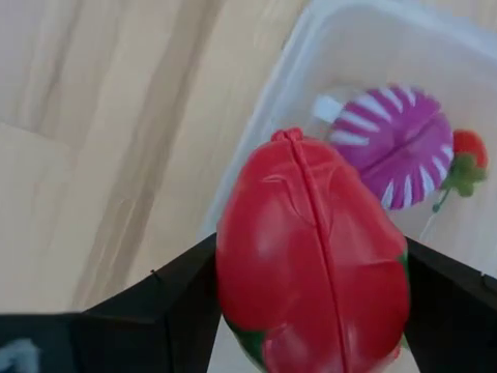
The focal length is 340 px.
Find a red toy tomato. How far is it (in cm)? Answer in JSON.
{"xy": [313, 284], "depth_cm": 7.0}
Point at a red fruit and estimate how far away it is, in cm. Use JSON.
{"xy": [469, 144], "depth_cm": 15.5}
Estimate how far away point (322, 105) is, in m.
0.177
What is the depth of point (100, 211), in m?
0.181
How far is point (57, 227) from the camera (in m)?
0.182
